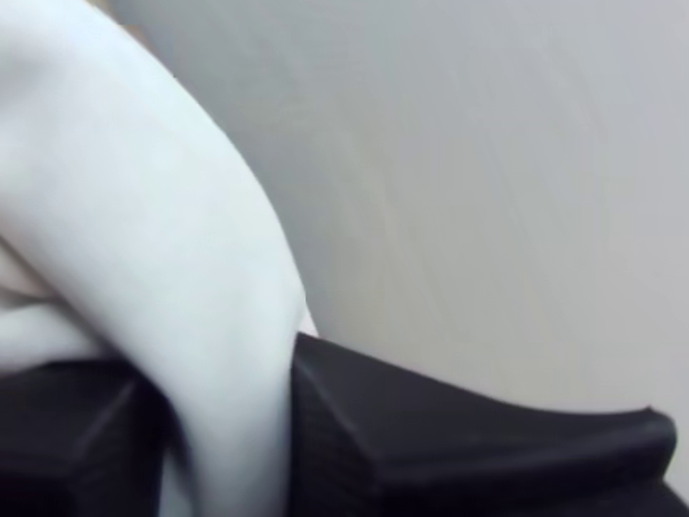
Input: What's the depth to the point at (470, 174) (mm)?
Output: approx. 385 mm
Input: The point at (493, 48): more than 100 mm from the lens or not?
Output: yes
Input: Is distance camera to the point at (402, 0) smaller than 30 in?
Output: yes
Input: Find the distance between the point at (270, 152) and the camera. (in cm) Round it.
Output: approx. 42 cm
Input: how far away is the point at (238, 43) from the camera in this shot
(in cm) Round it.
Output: approx. 39 cm
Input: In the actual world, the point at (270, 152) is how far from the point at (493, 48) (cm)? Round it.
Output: approx. 18 cm
